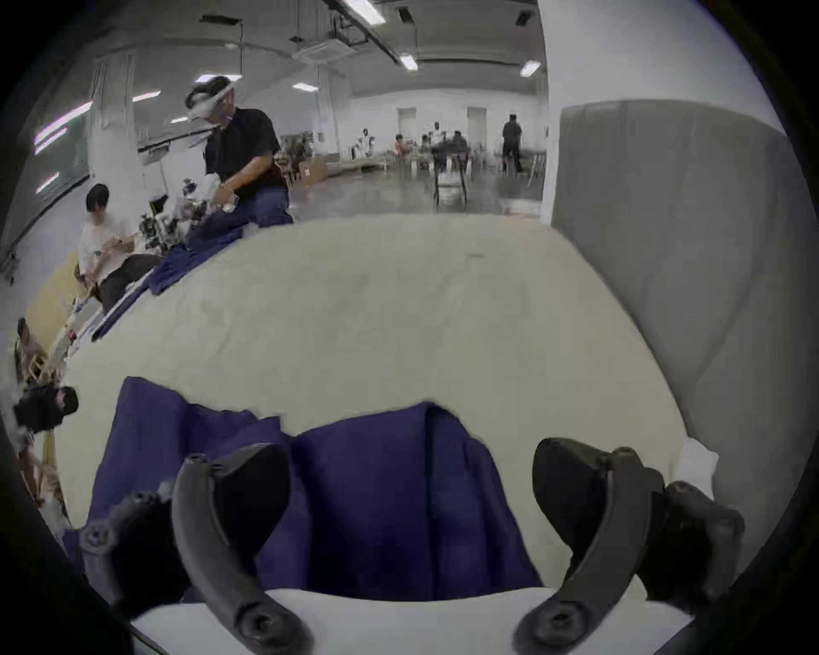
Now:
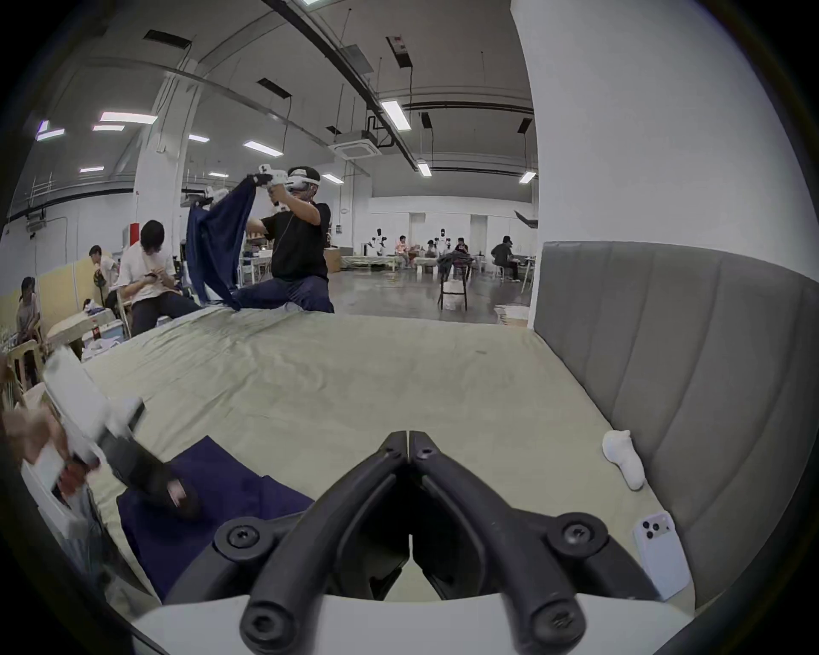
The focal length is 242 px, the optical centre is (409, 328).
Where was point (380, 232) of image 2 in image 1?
[367, 132]
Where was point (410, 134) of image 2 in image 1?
[386, 28]
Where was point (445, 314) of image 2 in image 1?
[441, 209]
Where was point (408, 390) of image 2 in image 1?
[341, 338]
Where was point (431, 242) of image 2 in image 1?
[425, 137]
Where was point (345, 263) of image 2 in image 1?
[331, 170]
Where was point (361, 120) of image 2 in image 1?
[326, 23]
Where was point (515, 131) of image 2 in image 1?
[513, 22]
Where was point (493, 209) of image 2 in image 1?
[493, 100]
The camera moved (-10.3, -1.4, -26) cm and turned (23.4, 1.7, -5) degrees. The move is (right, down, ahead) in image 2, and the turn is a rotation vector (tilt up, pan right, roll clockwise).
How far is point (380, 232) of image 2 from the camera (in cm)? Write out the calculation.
Match in image 1: (367, 132)
Lens distortion: too large to triangulate
Estimated depth: about 875.4 cm
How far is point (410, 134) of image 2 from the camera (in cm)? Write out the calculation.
Match in image 1: (386, 28)
Lens distortion: too large to triangulate
Estimated depth: about 713.9 cm
